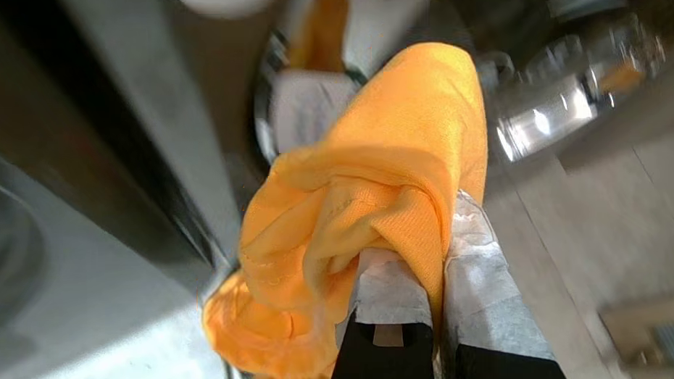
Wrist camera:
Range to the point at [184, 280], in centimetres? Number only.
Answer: 75.9
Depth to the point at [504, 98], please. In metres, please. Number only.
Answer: 0.438
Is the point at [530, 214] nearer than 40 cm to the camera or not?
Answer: No
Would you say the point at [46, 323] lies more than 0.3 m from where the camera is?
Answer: Yes
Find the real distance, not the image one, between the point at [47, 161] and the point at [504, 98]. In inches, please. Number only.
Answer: 14.8
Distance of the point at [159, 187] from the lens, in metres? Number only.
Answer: 0.493
